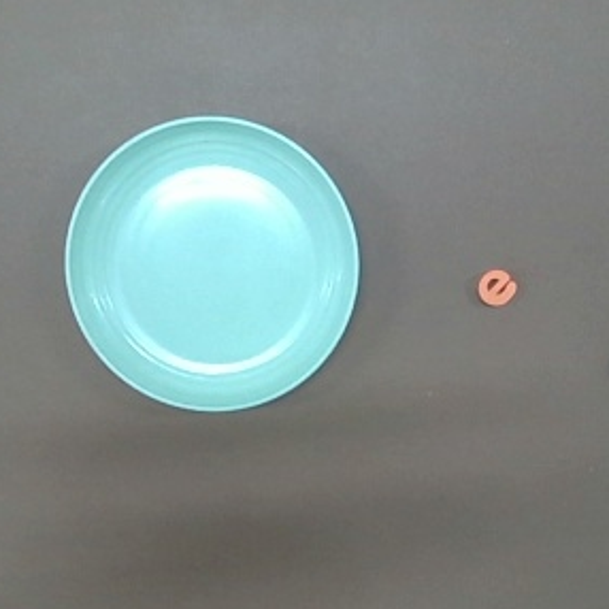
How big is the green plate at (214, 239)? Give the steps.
True size ~ 19.6 cm
Edges: (212, 118), (212, 409)
Size in the image = 409 - 118 = 291 px
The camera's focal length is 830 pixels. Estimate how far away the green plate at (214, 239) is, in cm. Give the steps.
Distance from the camera = focal length * true size / size in the image = 830 * 19.6 / 291 = 55.9 cm
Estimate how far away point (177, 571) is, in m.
0.616
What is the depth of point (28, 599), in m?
0.618
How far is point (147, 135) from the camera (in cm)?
53.9
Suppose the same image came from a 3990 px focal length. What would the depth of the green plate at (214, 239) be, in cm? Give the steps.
Distance from the camera = focal length * true size / size in the image = 3990 * 19.6 / 291 = 268.7 cm
